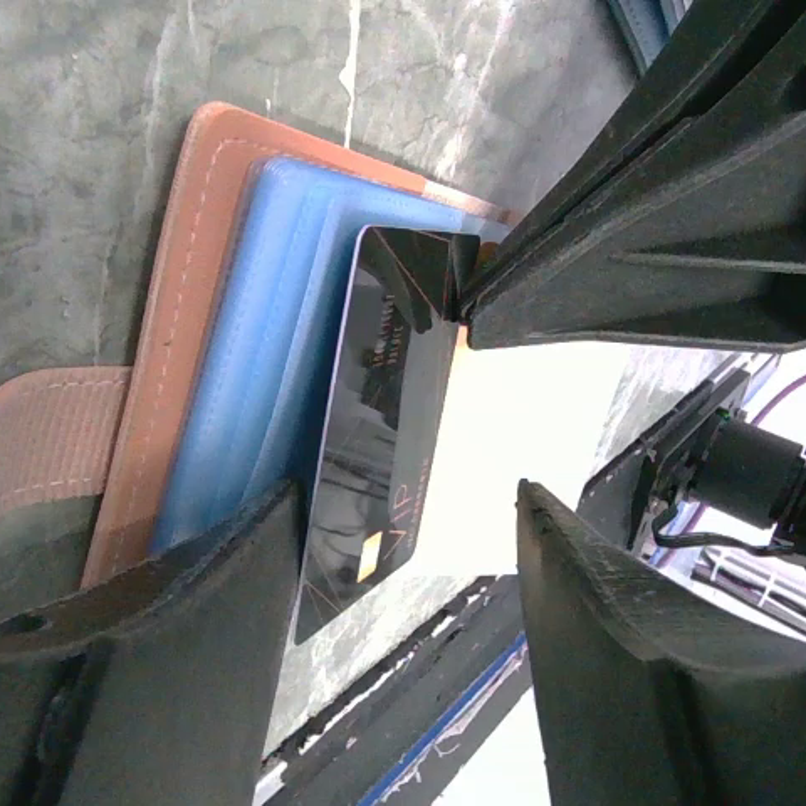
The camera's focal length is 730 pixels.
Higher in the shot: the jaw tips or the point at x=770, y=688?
the jaw tips
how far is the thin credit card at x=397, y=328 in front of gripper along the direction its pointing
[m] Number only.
0.025
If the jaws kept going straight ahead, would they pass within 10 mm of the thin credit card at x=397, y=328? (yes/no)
no
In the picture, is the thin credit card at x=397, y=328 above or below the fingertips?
above
